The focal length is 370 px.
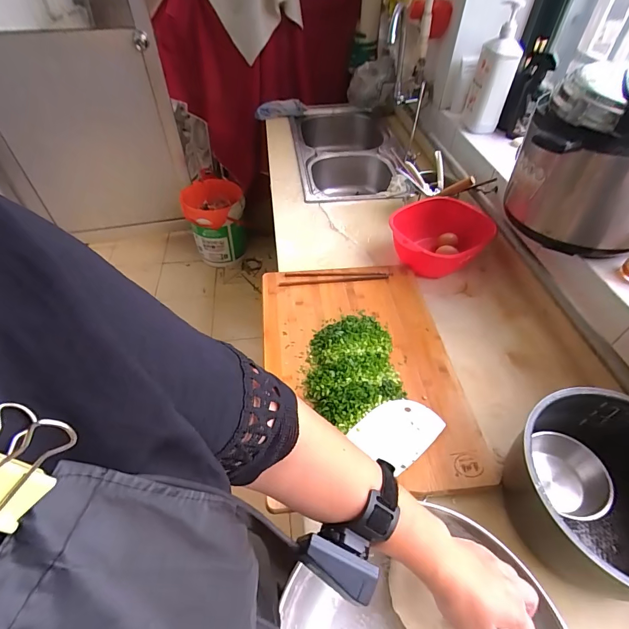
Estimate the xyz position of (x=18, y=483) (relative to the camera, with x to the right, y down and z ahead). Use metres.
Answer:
(-0.099, 0.057, 0.123)

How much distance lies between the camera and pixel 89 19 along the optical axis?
1936 mm

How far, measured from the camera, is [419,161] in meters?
1.159

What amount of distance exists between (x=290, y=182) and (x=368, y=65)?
2.306 ft

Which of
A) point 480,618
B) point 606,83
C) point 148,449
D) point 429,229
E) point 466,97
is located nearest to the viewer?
point 148,449

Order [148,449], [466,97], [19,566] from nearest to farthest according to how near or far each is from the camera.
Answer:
[19,566]
[148,449]
[466,97]

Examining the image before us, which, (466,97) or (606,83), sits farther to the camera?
(466,97)

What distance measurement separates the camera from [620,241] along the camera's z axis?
25.55 inches

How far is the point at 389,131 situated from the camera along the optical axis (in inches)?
56.53

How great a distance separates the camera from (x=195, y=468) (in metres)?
0.218

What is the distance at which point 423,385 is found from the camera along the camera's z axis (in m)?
0.637

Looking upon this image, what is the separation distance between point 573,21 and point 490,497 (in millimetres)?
1383

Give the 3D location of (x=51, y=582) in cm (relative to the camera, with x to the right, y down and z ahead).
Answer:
(-9.3, 9.5, 13.0)

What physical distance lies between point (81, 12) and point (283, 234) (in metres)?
2.029

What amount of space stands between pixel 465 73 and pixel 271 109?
0.697m

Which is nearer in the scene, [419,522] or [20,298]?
[20,298]

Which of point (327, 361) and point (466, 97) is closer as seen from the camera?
point (327, 361)

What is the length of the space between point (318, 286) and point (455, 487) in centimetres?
45.5

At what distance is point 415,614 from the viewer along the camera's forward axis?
0.422 meters

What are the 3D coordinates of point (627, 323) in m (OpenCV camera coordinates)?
(0.529, 0.015, 0.620)

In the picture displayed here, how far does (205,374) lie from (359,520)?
18.9 cm

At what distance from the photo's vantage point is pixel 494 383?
0.671 m

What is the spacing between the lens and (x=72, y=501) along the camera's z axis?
141mm
